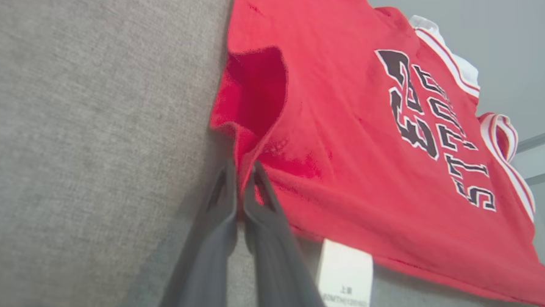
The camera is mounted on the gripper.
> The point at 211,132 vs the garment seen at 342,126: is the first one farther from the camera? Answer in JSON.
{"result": false}
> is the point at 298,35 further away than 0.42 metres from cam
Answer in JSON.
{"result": false}
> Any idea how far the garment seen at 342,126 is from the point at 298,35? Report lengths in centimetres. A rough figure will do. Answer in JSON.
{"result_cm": 7}
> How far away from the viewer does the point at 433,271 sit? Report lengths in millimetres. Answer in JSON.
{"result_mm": 178}
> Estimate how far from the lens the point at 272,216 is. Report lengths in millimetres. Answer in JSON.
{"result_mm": 79}
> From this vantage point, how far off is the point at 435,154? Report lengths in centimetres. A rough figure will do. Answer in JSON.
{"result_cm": 26}
